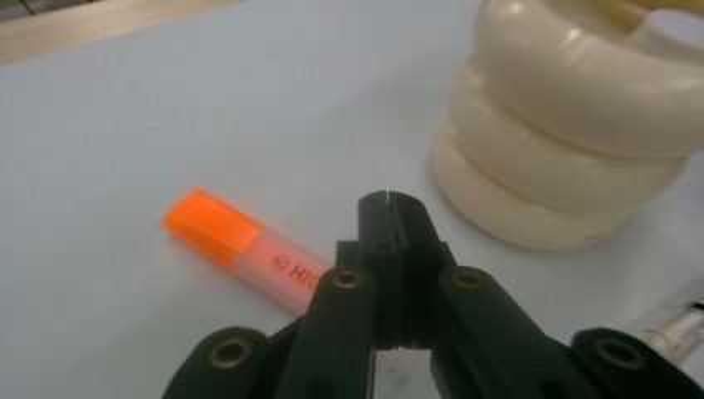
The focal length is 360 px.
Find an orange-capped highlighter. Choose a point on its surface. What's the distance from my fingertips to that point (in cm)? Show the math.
Where the fingertips would meet: pixel (382, 223), depth ≈ 11.4 cm
Orange-capped highlighter: pixel (244, 246), depth ≈ 15.3 cm
Ahead = object depth − fingertip depth = 15.3 − 11.4 = 3.9 cm
Right of the fingertips ≈ -5.5 cm
Down from the fingertips ≈ 1.3 cm
Distance = √(ahead² + right² + down²) = √(3.9² + (-5.5)² + 1.3²) = 6.9 cm
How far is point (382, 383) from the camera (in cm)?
13.8
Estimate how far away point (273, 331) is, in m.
0.146
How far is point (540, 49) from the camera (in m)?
0.117
